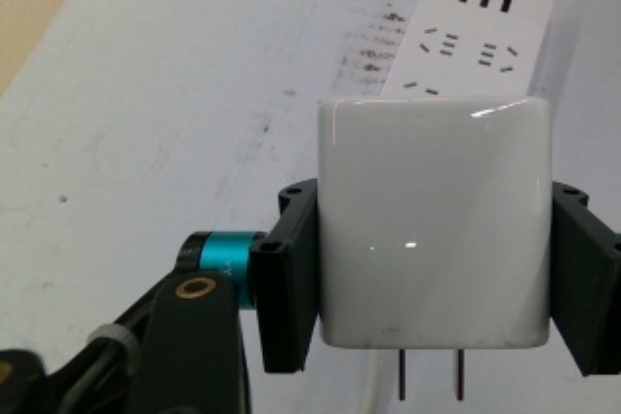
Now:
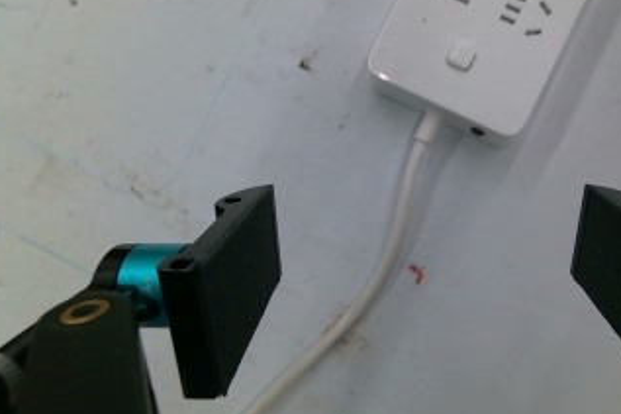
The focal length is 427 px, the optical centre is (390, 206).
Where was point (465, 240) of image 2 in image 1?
[437, 385]
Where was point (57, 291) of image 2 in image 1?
out of view
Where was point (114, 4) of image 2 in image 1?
[99, 198]
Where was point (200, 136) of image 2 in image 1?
hidden
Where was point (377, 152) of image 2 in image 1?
hidden
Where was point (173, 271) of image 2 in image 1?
on the gripper
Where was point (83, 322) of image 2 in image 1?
on the gripper
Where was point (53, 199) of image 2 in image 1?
hidden
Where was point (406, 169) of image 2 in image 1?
hidden
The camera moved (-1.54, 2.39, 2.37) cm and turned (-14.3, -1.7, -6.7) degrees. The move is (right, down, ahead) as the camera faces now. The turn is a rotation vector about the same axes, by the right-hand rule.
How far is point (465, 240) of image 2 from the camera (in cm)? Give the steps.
Match in image 1: (437, 385)
Lens distortion: small
With the camera's turn undone = (437, 385) rotated by (14.3, 1.7, 6.7) degrees = (432, 275)
Parallax in y = 275 - 240 = 35 px
Pixels from centre = 275 - 206 = 69 px
Depth = (focal length * move down - pixels from centre * move ahead) / parallax = (427 * 2.39 - 69 * 2.37) / 35 = (1020.53 - 163.53) / 35 = 857 / 35 = 24.5 cm
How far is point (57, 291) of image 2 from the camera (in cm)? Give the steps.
Match in image 1: out of view, so can't triangulate
Estimated depth ≈ 25.6 cm
